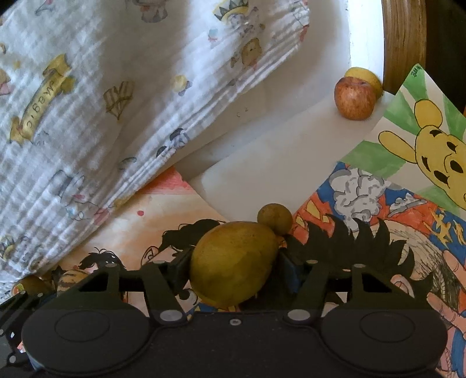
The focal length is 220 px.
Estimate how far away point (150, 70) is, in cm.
14.4
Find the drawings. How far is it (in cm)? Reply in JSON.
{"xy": [379, 221], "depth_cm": 16.3}
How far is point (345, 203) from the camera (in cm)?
18.4
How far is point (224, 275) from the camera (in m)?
0.120
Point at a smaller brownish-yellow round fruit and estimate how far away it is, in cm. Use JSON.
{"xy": [274, 218], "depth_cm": 17.0}
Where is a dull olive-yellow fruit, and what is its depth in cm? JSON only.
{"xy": [233, 263], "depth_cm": 12.2}
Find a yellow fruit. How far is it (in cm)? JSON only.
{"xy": [367, 76], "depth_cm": 25.6}
